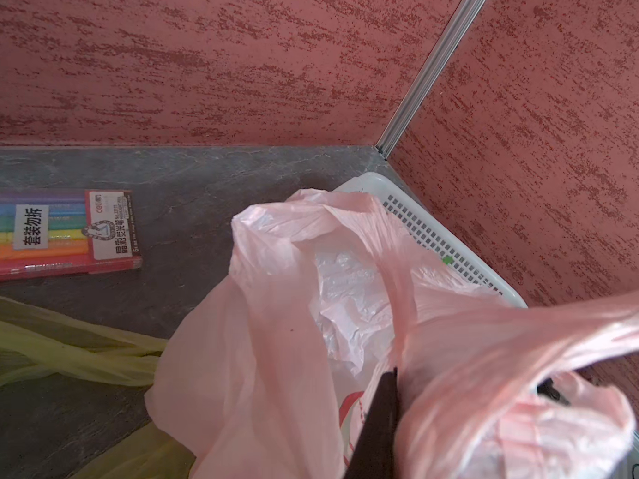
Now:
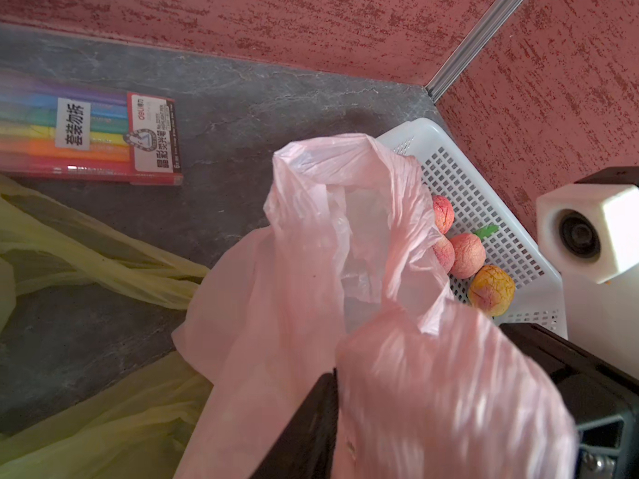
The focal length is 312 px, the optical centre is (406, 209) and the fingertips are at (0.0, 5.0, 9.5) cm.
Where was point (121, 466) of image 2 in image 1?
out of view
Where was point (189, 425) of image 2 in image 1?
out of view
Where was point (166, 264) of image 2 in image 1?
[128, 343]
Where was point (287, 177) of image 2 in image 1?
[249, 238]
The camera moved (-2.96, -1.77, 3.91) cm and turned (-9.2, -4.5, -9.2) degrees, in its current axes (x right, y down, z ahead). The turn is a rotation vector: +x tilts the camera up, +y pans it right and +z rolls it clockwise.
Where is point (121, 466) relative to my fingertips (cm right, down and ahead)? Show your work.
Same point in image 1: out of view, so can't triangulate
Depth ~ 19.4 cm
Right of the camera ~ -17.8 cm
Down from the camera ~ 15.0 cm
Offset = (right, down, depth) - fingertips = (-17.8, 15.0, 19.4) - (0.0, 5.0, 9.5) = (-17.8, 10.0, 9.9) cm
If I closed now, would that point be between the fingertips? no
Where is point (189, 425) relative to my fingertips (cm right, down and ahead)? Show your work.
Same point in image 1: out of view, so can't triangulate
Depth ~ 22.2 cm
Right of the camera ~ -15.5 cm
Down from the camera ~ 14.4 cm
Offset = (right, down, depth) - fingertips = (-15.5, 14.4, 22.2) - (0.0, 5.0, 9.5) = (-15.5, 9.4, 12.7) cm
If I closed now, would that point be between the fingertips? no
